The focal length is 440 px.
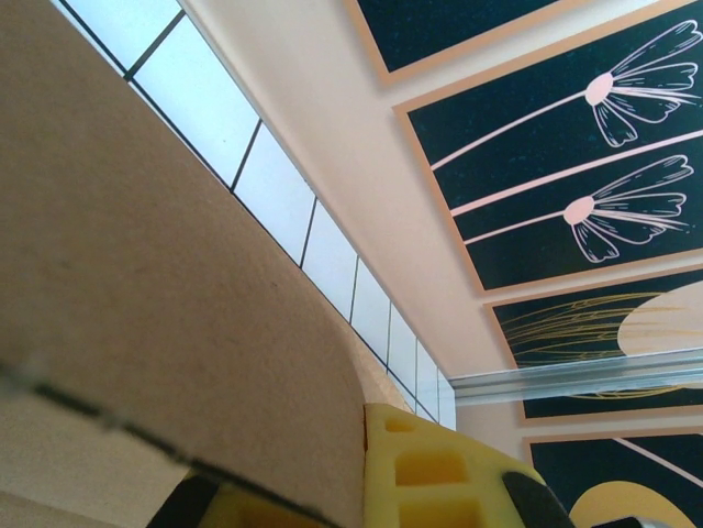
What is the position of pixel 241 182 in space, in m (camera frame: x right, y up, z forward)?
(-0.085, 0.066, 0.342)

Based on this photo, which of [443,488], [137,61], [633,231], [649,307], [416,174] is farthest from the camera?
[649,307]

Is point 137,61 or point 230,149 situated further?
point 230,149

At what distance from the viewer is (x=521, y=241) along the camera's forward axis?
0.539 metres

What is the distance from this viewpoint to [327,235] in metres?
0.460

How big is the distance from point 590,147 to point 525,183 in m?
0.069

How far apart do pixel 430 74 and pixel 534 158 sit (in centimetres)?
14.5

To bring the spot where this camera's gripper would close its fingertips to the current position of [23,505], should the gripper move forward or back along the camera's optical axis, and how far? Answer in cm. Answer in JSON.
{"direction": "forward", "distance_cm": 7.1}

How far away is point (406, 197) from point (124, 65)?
31.4cm

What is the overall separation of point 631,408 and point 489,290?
339mm

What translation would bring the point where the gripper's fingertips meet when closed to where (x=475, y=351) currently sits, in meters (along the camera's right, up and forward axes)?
(0.217, -0.113, 0.659)

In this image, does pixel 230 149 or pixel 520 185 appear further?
pixel 520 185

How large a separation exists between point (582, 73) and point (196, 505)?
0.435m

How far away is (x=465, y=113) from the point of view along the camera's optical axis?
41.3 centimetres

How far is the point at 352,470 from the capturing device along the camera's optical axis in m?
0.065

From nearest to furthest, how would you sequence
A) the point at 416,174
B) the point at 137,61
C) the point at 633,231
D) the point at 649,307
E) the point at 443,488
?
the point at 443,488
the point at 137,61
the point at 416,174
the point at 633,231
the point at 649,307

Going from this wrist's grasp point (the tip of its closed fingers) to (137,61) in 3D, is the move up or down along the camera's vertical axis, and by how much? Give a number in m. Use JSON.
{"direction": "up", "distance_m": 0.164}

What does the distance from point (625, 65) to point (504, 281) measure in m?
0.303

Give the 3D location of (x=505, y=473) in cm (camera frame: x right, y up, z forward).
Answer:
(2.3, -3.1, 6.4)

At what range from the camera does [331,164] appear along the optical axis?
1.537ft

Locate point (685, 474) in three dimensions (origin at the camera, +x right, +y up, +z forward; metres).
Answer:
(0.491, -0.303, 0.629)

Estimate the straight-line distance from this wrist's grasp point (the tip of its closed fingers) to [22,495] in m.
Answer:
0.154

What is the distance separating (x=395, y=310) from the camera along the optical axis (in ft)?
1.958

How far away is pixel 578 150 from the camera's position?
0.432 m

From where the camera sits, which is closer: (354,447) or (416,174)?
(354,447)

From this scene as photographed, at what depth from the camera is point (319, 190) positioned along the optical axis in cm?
48.4

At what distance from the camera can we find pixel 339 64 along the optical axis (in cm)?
38.6
